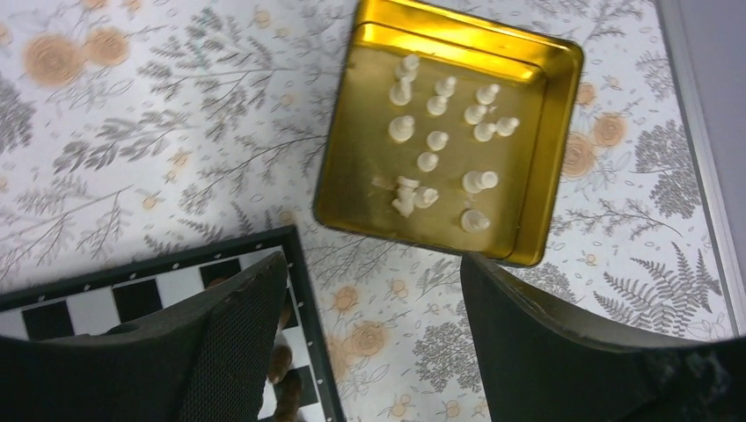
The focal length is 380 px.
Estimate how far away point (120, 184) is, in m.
0.294
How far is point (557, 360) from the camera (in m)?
0.070
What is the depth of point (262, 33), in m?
0.303
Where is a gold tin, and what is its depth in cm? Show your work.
Location: (483, 52)
Edges: (336, 106), (562, 154)
Apparent size = √((562 − 336)² + (154 − 106)²) = 231 px
Real size ≈ 17.8 cm
Depth = focal length × real size / apparent size = 380 × 17.8 / 231 = 29.3 cm
